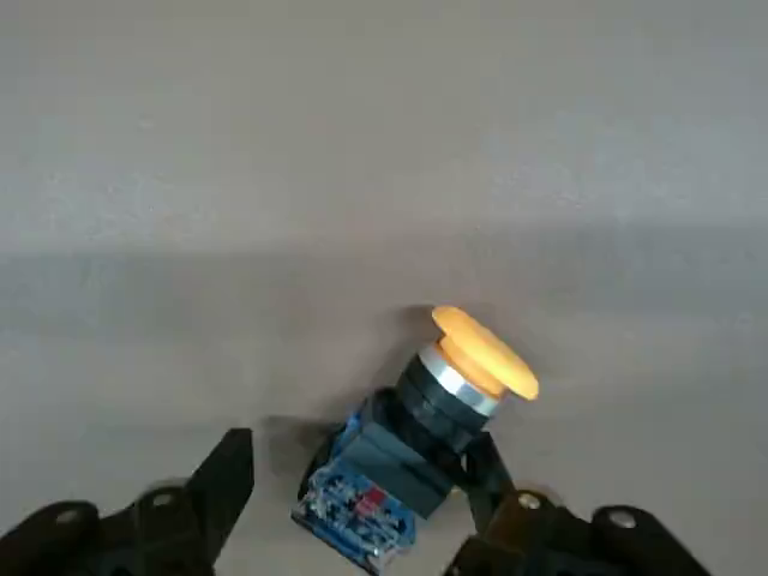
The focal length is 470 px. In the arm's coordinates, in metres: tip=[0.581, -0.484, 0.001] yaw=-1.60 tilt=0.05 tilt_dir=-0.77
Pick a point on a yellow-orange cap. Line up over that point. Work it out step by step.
Yellow-orange cap: at (471, 347)
Where the gripper would land: (361, 445)
Error right in the picture ≈ 0.030 m
Error up in the picture ≈ 0.041 m
Picture right, in the arm's axes = (cos(yaw), sin(yaw)) = (cos(-1.60), sin(-1.60)) = (-0.029, -1.000)
Picture up, in the arm's axes = (-sin(yaw), cos(yaw)) = (1.000, -0.029)
Move = error right · picture right + error up · picture up = 0.030 · (-0.029, -1.000) + 0.041 · (1.000, -0.029) = (0.040, -0.031) m
New position = tip + move = (0.581, -0.484) + (0.040, -0.031) = (0.621, -0.515) m
Length of the move = √(0.040² + (-0.031)²) = 0.051 m
Lined up before the move (within 0.02 m)? 0.051 ≥ 0.02, so no
